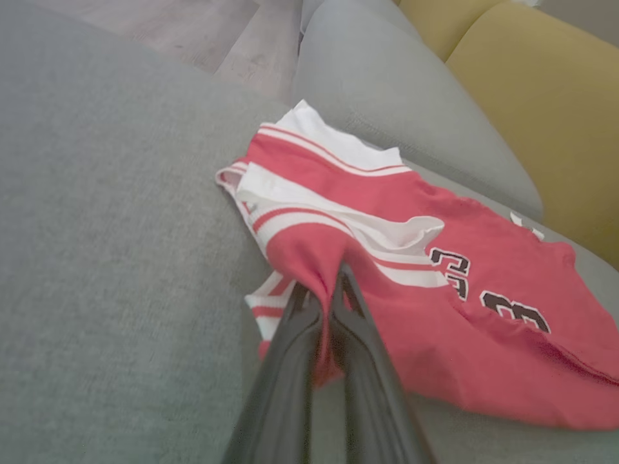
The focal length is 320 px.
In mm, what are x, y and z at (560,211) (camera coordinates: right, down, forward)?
(586, -50, 698)

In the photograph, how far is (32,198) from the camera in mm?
157

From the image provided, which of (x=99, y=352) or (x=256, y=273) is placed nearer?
(x=99, y=352)

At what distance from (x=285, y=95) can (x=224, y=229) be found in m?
1.208

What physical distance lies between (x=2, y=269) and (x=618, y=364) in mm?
440

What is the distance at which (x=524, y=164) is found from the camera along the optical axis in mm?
832

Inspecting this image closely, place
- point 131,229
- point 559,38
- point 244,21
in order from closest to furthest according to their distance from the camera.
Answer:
point 131,229
point 559,38
point 244,21

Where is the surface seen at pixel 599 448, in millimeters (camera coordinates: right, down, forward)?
(215, 161, 205)

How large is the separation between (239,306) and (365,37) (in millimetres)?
921

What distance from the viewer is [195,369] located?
137mm

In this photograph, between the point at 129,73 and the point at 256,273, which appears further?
the point at 129,73

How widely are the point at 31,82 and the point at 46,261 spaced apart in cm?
15.1

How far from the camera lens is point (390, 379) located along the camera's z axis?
0.202 feet

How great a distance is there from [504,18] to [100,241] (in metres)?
1.537

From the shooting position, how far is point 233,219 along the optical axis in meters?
0.198

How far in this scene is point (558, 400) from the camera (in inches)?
7.87

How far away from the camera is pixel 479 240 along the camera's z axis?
0.312 meters

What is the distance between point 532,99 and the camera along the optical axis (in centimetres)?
88.7

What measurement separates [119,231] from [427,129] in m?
0.569

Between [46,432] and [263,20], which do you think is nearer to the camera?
[46,432]

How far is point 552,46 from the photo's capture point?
35.22 inches

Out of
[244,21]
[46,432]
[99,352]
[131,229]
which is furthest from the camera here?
[244,21]

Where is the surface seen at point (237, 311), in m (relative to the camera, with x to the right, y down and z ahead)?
(-0.037, 0.041, 0.161)
